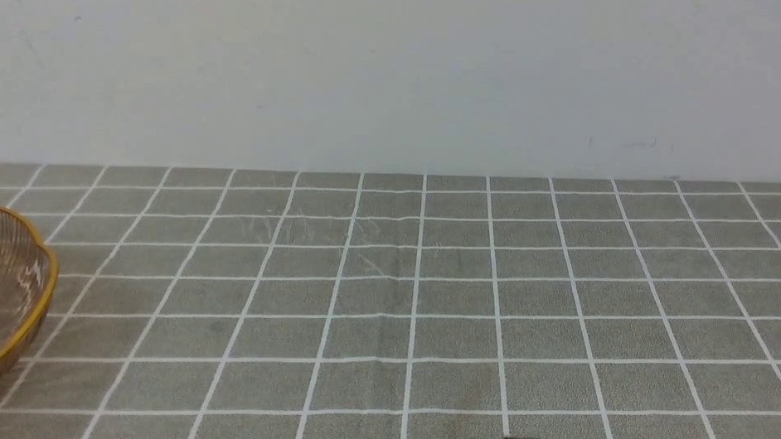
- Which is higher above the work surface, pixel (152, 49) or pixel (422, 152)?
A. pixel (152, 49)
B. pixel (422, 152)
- A. pixel (152, 49)
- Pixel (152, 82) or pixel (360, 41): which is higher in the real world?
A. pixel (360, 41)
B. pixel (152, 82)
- A. pixel (360, 41)
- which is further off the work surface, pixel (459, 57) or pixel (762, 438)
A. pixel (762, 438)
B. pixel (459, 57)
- B. pixel (459, 57)
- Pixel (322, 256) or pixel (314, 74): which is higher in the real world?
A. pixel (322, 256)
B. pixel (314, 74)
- B. pixel (314, 74)
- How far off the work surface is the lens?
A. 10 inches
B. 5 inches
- A. 10 inches
